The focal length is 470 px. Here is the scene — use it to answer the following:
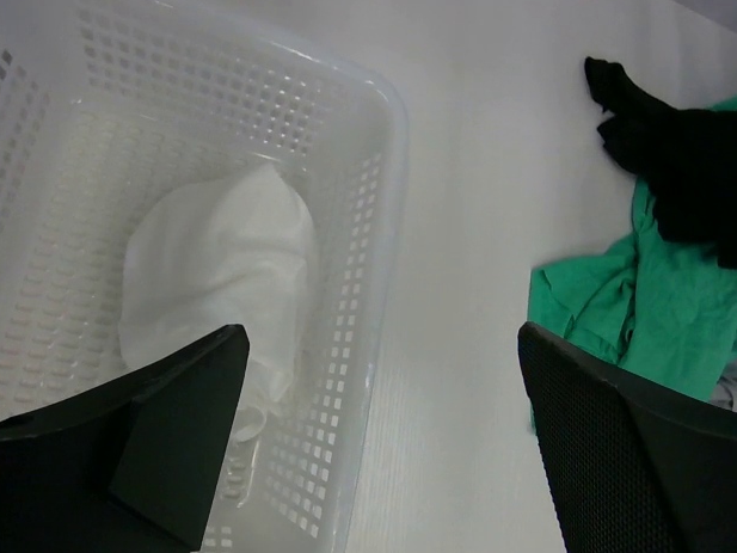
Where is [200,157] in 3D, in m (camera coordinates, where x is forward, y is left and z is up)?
(0.366, 0.132, 0.094)

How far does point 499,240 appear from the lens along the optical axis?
1.507 ft

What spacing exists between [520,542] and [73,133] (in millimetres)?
496

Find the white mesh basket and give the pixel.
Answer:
(387, 118)

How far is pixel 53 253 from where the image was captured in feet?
1.05

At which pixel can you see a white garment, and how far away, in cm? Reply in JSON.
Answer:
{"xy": [226, 274], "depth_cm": 29.6}

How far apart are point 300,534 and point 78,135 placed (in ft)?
1.02

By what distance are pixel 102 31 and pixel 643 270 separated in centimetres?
52.3

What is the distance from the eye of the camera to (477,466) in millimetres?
412

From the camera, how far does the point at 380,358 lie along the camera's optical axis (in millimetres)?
396

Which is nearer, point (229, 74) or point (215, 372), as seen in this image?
point (215, 372)

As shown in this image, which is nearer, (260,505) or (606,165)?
(260,505)

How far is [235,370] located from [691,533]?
0.11 metres

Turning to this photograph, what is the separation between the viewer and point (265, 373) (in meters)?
0.30

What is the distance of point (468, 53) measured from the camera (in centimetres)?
48.5

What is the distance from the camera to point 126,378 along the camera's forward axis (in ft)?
0.33

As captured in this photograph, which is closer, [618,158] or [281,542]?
[281,542]

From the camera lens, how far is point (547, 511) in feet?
1.41

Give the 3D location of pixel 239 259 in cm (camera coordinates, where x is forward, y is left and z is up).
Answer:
(30.3, 8.3, 1.1)
